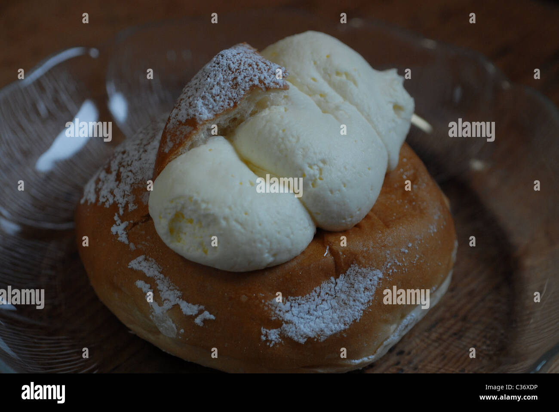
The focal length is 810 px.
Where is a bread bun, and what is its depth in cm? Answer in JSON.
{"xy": [251, 298], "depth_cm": 20.9}
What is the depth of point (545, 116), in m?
0.28
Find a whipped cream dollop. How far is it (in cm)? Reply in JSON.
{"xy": [294, 145], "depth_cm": 20.5}
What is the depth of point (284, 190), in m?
0.20
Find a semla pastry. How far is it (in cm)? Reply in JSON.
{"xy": [271, 215], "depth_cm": 20.1}
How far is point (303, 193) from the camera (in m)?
0.21
